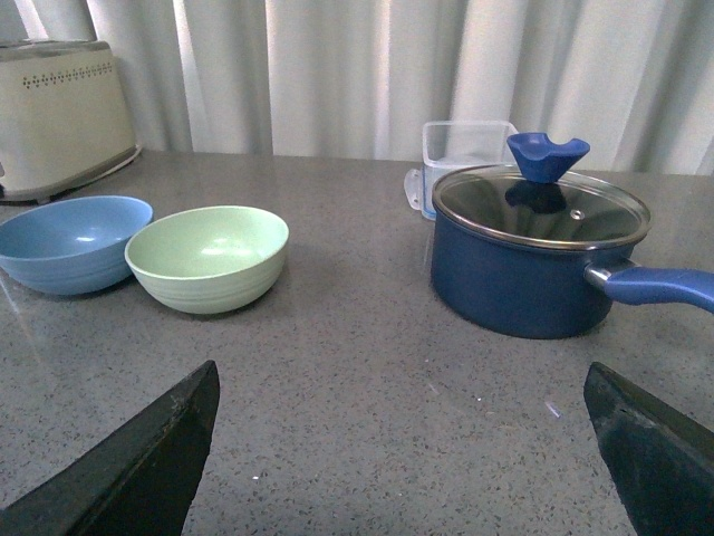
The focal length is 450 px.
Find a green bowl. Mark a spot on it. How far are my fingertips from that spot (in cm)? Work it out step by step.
Where the fingertips would meet: pixel (392, 373), depth ≈ 10.0 cm
Green bowl: pixel (206, 261), depth ≈ 43.9 cm
Forward = object depth − fingertip depth = 43.9 − 10.0 = 33.9 cm
Right of the fingertips ≈ -15.7 cm
Down from the fingertips ≈ -3.4 cm
Distance = √(forward² + right² + down²) = √(33.9² + (-15.7)² + (-3.4)²) = 37.5 cm
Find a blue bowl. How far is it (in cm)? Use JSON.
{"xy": [63, 246], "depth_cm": 45.0}
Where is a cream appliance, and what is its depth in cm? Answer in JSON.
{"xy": [65, 122], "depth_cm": 61.4}
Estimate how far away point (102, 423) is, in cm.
28.3
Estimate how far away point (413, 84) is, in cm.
69.4
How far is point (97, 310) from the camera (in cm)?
38.8
